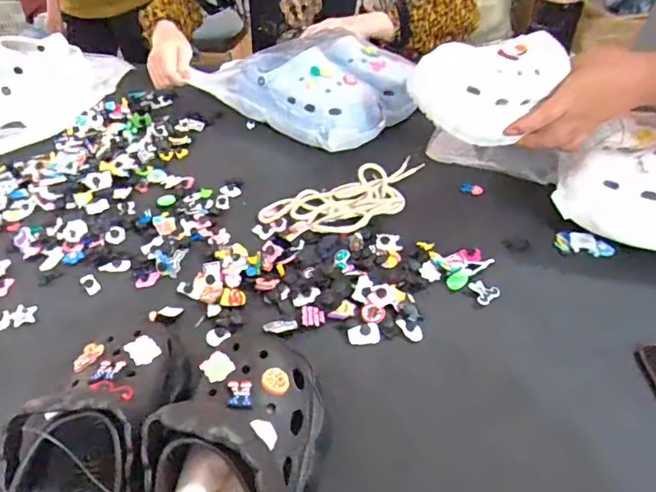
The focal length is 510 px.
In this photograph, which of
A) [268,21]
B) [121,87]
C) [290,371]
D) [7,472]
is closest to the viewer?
[7,472]

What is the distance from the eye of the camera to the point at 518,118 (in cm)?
58.4

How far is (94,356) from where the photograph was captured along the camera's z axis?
1.381 feet

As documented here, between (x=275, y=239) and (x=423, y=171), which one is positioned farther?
(x=423, y=171)

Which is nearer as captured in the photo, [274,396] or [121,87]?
[274,396]

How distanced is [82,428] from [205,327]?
16.3 centimetres

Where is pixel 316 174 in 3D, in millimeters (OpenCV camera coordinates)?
(-17, -104, 741)

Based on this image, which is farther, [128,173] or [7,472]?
[128,173]

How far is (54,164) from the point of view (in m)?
0.742

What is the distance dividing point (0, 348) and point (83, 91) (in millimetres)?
528

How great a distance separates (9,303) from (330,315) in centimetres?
36.2

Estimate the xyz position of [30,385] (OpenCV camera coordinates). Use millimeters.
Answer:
(-300, 141, 501)

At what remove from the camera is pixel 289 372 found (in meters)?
0.413

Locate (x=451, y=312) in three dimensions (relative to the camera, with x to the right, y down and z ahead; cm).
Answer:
(13.0, 7.0, 54.0)

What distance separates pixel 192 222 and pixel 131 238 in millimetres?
79

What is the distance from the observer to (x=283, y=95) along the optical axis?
771mm

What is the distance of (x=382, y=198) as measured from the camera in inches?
26.51

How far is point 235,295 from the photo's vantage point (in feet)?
1.822

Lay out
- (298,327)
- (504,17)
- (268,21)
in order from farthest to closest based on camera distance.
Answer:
(504,17) → (268,21) → (298,327)

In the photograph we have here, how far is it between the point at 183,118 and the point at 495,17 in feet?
6.170

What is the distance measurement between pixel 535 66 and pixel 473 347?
31.5 cm

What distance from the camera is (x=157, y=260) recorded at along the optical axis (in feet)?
1.952

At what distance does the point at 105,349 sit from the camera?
1.396 ft
